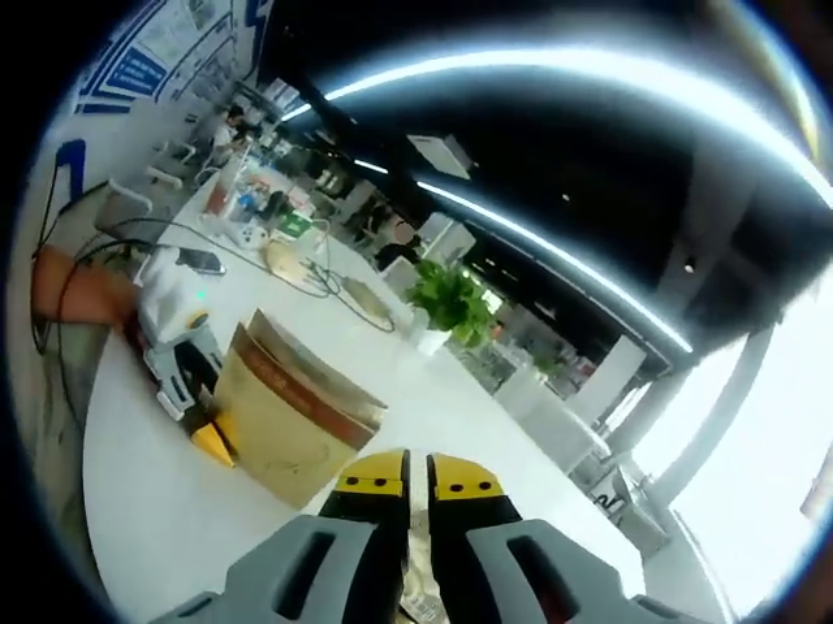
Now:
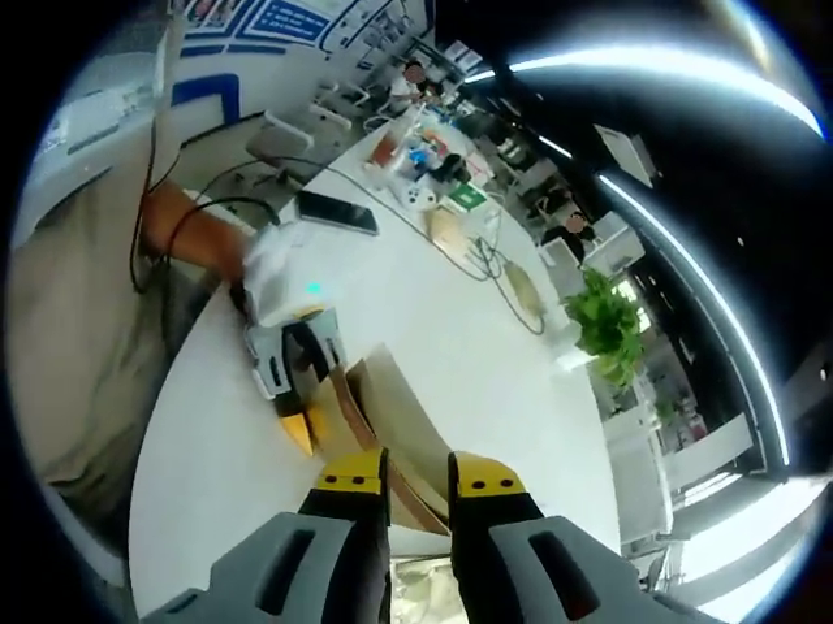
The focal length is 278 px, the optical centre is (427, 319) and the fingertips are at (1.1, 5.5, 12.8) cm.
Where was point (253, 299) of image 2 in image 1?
[150, 319]
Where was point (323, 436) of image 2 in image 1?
[236, 441]
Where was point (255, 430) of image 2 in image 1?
[174, 454]
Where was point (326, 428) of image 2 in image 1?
[236, 432]
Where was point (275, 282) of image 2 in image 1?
[169, 295]
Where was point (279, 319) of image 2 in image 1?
[175, 330]
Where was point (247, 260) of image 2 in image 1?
[144, 280]
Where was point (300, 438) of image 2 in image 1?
[217, 450]
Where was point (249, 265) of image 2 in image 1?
[146, 285]
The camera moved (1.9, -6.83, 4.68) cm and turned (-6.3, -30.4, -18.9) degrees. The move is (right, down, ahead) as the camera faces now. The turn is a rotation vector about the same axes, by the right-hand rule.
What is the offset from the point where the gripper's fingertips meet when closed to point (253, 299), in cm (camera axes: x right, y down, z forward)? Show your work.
In image 1: (150, 319)
Lens distortion: too large to triangulate
Estimated depth ≈ 18.5 cm
Right of the camera ≈ -13.6 cm
Down from the camera ≈ -1.6 cm
From the fingertips = (right, down, depth) - fingertips = (-13.6, -1.6, 18.5) - (1.1, 5.5, 12.8) = (-14.7, -7.1, 5.7) cm
Between the fingers? no
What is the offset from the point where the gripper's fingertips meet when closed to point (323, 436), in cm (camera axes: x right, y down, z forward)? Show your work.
In image 1: (236, 441)
Lens distortion: too large to triangulate
Estimated depth ≈ 21.4 cm
Right of the camera ≈ -9.1 cm
Down from the camera ≈ 10.1 cm
From the fingertips = (right, down, depth) - fingertips = (-9.1, 10.1, 21.4) - (1.1, 5.5, 12.8) = (-10.2, 4.6, 8.6) cm
Between the fingers? no
